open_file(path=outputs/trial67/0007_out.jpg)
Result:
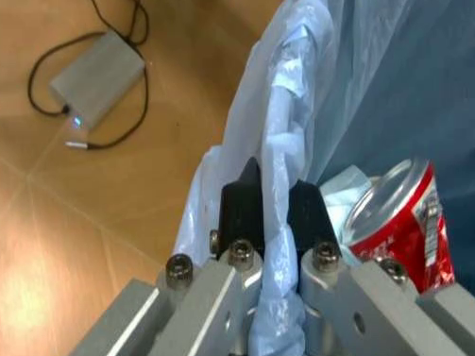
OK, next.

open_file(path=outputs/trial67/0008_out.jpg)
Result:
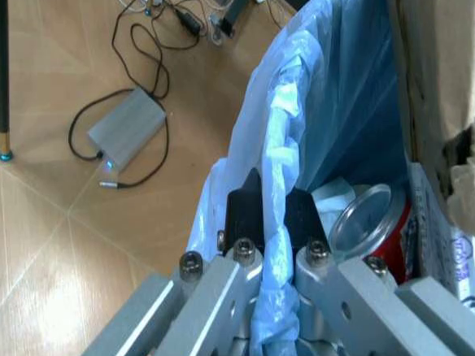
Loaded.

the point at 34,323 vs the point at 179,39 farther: The point at 179,39
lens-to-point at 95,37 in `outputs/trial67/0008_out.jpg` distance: 1.081 meters
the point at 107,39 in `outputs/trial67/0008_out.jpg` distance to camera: 1.100 meters
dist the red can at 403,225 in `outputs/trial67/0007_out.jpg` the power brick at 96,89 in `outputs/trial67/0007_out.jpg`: 0.892 meters
